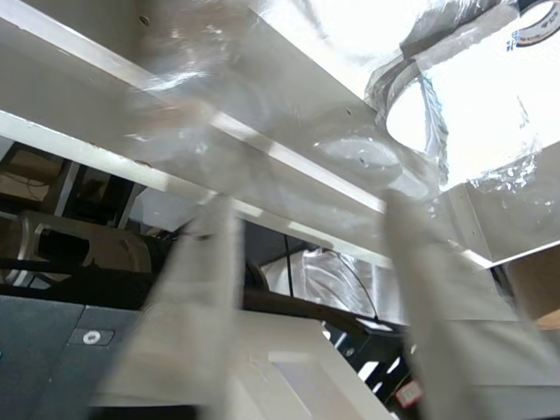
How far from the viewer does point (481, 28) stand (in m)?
0.443

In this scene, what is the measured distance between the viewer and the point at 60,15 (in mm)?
252

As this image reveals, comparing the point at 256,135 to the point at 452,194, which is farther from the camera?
the point at 452,194

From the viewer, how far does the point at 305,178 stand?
1.368ft

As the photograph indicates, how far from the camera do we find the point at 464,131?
518 millimetres

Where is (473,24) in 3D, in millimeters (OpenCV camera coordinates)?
(184, -177, 446)

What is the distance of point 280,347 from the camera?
0.404m

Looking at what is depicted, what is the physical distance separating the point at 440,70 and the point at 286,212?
223mm

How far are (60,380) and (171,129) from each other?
0.623 feet

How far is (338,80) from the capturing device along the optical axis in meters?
0.533

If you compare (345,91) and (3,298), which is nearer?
(3,298)

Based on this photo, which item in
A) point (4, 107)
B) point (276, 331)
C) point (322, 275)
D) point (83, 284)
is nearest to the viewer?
point (4, 107)

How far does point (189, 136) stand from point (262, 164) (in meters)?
0.077

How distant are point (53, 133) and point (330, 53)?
1.108 ft

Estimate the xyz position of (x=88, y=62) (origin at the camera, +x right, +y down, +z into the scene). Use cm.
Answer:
(-11.5, -8.9, 27.6)

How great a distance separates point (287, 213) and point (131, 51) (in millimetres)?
166

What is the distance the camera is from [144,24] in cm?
31.0

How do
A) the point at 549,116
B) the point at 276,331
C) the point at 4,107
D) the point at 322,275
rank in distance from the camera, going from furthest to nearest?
the point at 322,275 > the point at 549,116 > the point at 276,331 > the point at 4,107

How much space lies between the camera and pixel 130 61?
28.4 centimetres

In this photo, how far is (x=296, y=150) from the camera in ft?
1.310

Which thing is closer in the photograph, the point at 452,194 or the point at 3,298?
the point at 3,298

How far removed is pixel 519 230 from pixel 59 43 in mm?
676

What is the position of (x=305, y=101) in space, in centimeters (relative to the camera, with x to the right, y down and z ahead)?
(2.5, -10.7, 45.7)
